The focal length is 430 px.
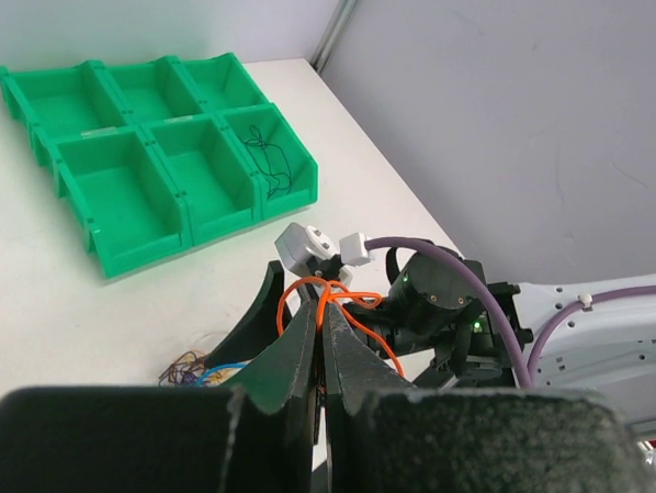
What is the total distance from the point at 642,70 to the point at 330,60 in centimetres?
62.5

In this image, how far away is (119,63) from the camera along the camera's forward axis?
71.9cm

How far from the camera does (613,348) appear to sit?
0.458 meters

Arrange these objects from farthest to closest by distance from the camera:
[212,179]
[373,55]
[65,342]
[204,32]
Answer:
[373,55] > [204,32] > [212,179] > [65,342]

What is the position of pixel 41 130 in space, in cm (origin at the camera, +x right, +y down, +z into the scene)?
(-35.9, -14.5, 53.4)

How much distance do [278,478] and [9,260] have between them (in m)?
0.591

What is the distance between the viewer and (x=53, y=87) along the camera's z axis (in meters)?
0.642

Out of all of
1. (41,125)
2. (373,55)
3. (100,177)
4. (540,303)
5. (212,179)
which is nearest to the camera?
(540,303)

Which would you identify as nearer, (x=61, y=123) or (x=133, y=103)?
(x=61, y=123)

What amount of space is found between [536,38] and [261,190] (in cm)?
51.6

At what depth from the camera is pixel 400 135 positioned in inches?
37.79

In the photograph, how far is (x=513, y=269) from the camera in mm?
877

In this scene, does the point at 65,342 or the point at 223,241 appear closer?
the point at 65,342

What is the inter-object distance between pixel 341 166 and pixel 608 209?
47.7 centimetres

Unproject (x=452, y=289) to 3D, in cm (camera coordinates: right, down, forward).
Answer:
(9.3, 3.2, 32.1)

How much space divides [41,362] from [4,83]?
0.366 meters

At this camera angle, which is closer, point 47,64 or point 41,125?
point 41,125

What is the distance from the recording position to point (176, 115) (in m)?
0.733

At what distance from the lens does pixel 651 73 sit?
62.9cm

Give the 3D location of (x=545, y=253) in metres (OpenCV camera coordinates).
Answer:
(0.416, 0.013, 0.821)

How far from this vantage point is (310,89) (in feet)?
3.149

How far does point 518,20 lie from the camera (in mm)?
725

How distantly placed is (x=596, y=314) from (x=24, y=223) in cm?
65.1
